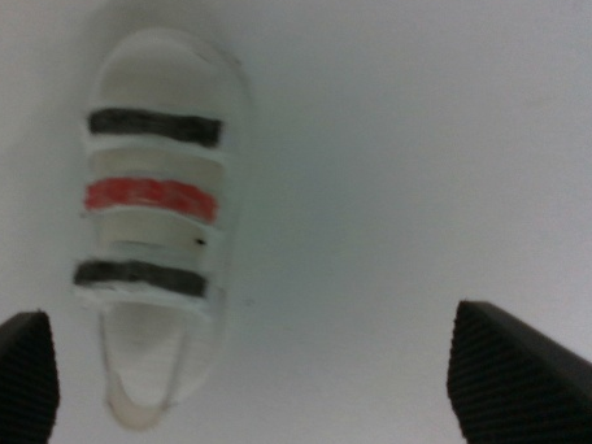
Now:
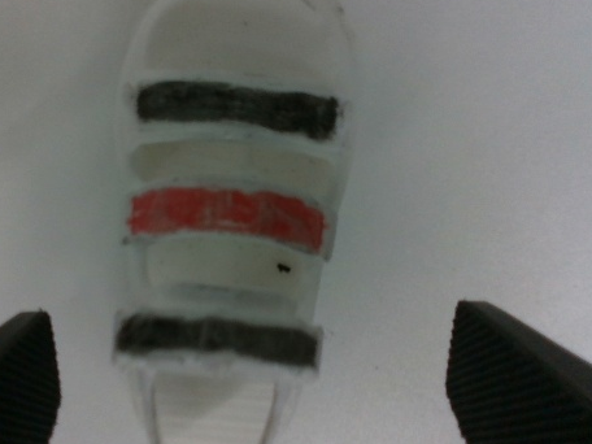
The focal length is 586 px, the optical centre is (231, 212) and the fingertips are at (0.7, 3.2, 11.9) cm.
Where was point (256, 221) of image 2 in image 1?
[164, 199]
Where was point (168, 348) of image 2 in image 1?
[105, 281]
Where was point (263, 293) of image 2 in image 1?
[170, 248]
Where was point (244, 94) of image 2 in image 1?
[158, 117]
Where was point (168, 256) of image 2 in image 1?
[110, 225]
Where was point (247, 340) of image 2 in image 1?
[156, 276]
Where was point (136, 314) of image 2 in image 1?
[87, 261]
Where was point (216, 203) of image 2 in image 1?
[137, 187]
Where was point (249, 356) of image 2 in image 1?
[157, 286]
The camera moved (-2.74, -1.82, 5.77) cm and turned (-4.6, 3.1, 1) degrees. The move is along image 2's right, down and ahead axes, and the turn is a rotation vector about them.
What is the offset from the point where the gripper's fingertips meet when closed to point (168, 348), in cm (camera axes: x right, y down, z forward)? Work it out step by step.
Match in image 1: (105, 281)
Lens distortion: small
Without the rotation = (105, 281) rotated by (4.6, -3.1, -1) degrees = (73, 237)
Disparity in y = 237 − 348 = -111 px
Pixels from centre = 237 − 212 = 25 px
Depth = (focal length × move down − pixels from centre × move ahead) ÷ disparity = (586 × (-1.82) − 25 × 5.77) ÷ (-111) = (-1066.52 − 144.25) ÷ (-111) = -1210.77 ÷ (-111) = 10.9 cm
Right of the camera = (x − centre x) × depth ÷ focal length = (168 − 231) × 10.9 ÷ 586 = -1.2 cm
Down from the camera = (y − centre y) × depth ÷ focal length = (348 − 212) × 10.9 ÷ 586 = 2.5 cm
Offset = (right, down, depth) − fingertips = (-1.2, 2.5, 10.9) − (0.7, 3.2, 11.9) = (-1.9, -0.7, -1.0) cm
Is that point where the fingertips would close? yes
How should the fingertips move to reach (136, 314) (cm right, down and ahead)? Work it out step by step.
Match in image 1: (87, 261)
Lens distortion: small
Without the rotation = (87, 261) rotated by (4.6, -3.1, -1) degrees = (54, 217)
Disparity in y = 217 − 314 = -97 px
Pixels from centre = 217 − 212 = 5 px
Depth = (focal length × move down − pixels from centre × move ahead) ÷ disparity = (586 × (-1.82) − 5 × 5.77) ÷ (-97) = (-1066.52 − 28.85) ÷ (-97) = -1095.37 ÷ (-97) = 11.3 cm
Right of the camera = (x − centre x) × depth ÷ focal length = (136 − 231) × 11.3 ÷ 586 = -1.8 cm
Down from the camera = (y − centre y) × depth ÷ focal length = (314 − 212) × 11.3 ÷ 586 = 2.0 cm
Offset = (right, down, depth) − fingertips = (-1.8, 2.0, 11.3) − (0.7, 3.2, 11.9) = (-2.5, -1.2, -0.6) cm
Is that point where the fingertips would close? maybe
